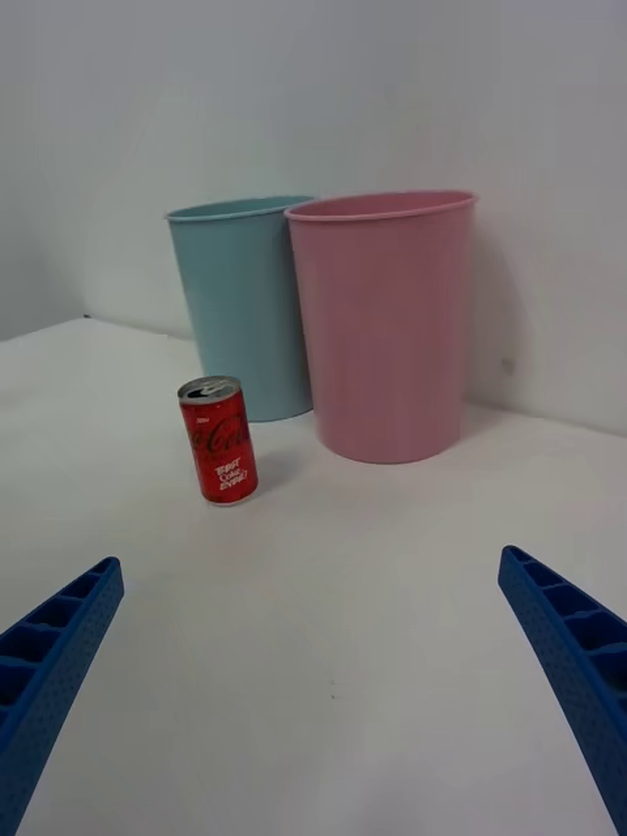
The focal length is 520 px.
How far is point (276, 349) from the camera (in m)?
0.541
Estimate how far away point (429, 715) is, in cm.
26.9
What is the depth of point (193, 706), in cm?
28.7
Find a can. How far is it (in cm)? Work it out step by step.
Location: (217, 440)
Opposite edges: (207, 378), (230, 502)
Span in the image = √((230 − 207)² + (502 − 378)²) = 126 px
Real span ≈ 10.9 cm
Depth = focal length × real span / span in the image = 520 × 10.9 / 126 = 45.0 cm
